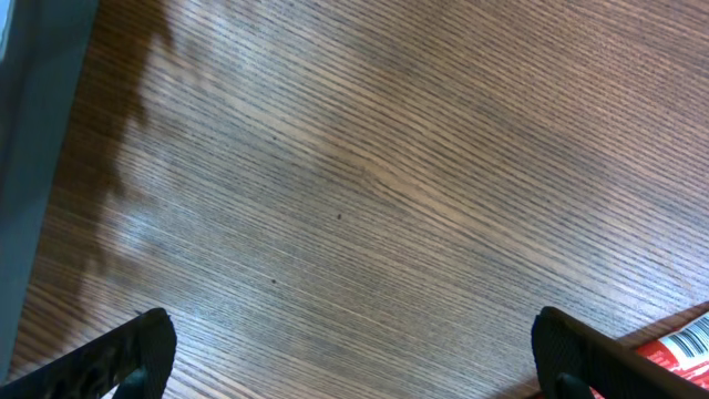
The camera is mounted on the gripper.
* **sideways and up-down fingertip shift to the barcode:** 14.8 centimetres right and 5.2 centimetres down.
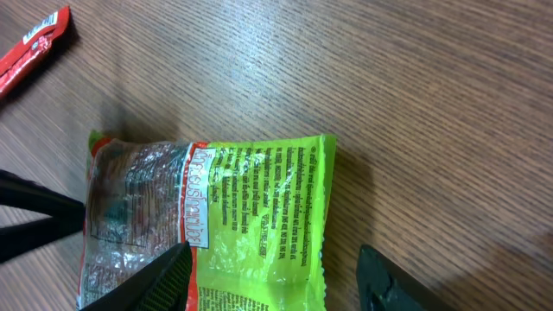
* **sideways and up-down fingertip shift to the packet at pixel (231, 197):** 1.9 centimetres left and 0.3 centimetres up.
